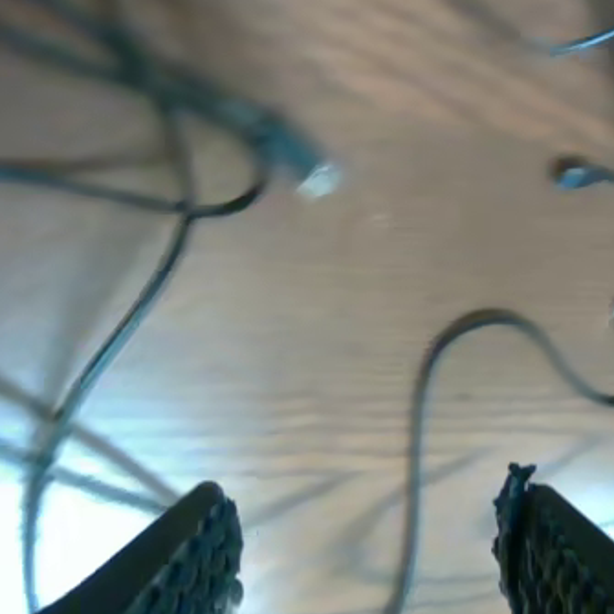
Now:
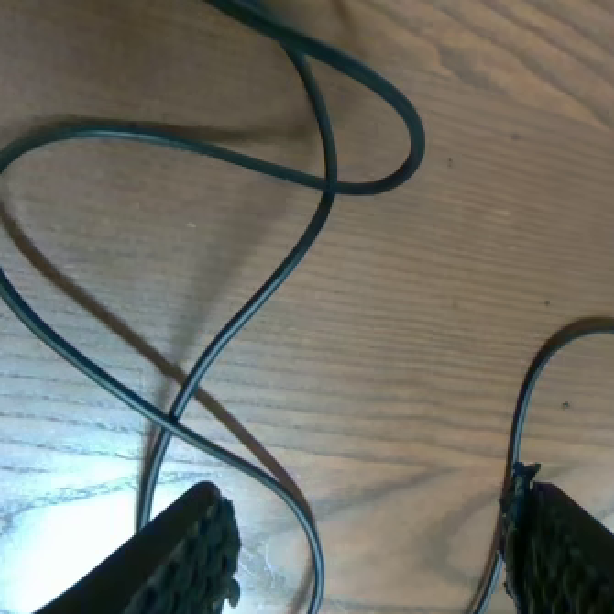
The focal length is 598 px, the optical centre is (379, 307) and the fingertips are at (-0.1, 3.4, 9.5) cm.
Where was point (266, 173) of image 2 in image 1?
[120, 202]
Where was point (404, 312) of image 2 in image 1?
[288, 325]
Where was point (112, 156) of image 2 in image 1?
out of view
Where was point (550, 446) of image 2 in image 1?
[455, 438]
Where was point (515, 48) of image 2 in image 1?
[373, 56]
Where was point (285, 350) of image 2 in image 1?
[167, 377]
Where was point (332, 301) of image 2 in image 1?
[213, 322]
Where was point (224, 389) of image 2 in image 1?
[106, 424]
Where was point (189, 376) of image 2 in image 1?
[65, 414]
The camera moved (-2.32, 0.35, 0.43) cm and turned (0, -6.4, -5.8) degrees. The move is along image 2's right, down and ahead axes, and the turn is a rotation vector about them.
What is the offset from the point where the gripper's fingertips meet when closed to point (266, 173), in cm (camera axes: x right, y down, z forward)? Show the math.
Same point in image 1: (120, 202)
Lens distortion: small
With the camera's turn undone = (120, 202) rotated by (0, 6.4, 5.8) degrees = (207, 185)
Shift in x = 207 - 266 = -59 px
Pixels from centre = 207 - 379 = -172 px
Depth = (focal length * move right - pixels from centre * move ahead) / shift = (598 * (-2.32) - (-172) * 0.43) / (-59) = (-1387.36 - (-73.96)) / (-59) = -1313.4 / (-59) = 22.3 cm
Right of the camera = (x - centre x) * depth / focal length = (266 - 379) * 22.3 / 598 = -4.2 cm
Down from the camera = (y - centre y) * depth / focal length = (173 - 307) * 22.3 / 598 = -5.0 cm
Offset = (right, down, depth) - fingertips = (-4.2, -5.0, 22.3) - (-0.1, 3.4, 9.5) = (-4.1, -8.4, 12.8) cm
Would the fingertips close on that exact spot? no
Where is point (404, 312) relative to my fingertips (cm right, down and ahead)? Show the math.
Same point in image 1: (288, 325)
Lens distortion: small
With the camera's turn undone = (288, 325) rotated by (0, 6.4, 5.8) degrees = (354, 319)
Shift in x = 354 - 404 = -50 px
Pixels from centre = 354 - 379 = -25 px
Depth = (focal length * move right - pixels from centre * move ahead) / shift = (598 * (-2.32) - (-25) * 0.43) / (-50) = (-1387.36 - (-10.75)) / (-50) = -1376.61 / (-50) = 27.5 cm
Right of the camera = (x - centre x) * depth / focal length = (404 - 379) * 27.5 / 598 = 1.1 cm
Down from the camera = (y - centre y) * depth / focal length = (312 - 307) * 27.5 / 598 = 0.2 cm
Offset = (right, down, depth) - fingertips = (1.1, 0.2, 27.5) - (-0.1, 3.4, 9.5) = (1.2, -3.2, 18.0) cm
Would the fingertips close on that exact spot? no
